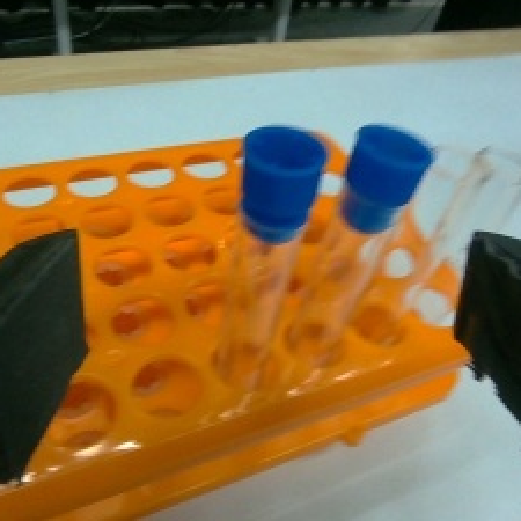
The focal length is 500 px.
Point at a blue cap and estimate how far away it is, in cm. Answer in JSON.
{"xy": [283, 151], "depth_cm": 9.6}
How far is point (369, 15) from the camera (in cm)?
233.3
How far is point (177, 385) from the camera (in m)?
0.135
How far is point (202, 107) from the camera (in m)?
0.332
